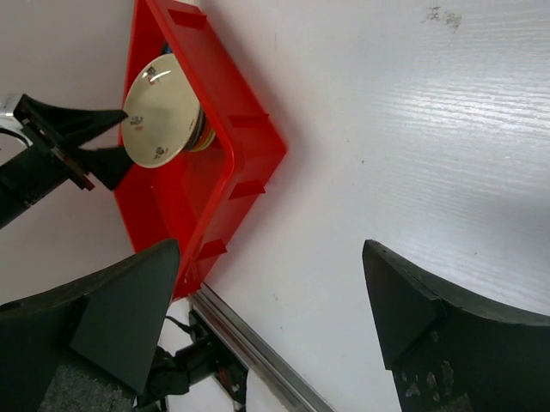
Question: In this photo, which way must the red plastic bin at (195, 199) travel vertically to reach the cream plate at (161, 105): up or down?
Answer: up

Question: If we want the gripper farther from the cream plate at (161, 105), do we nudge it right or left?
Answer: right

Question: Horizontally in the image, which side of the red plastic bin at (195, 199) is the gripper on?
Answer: right

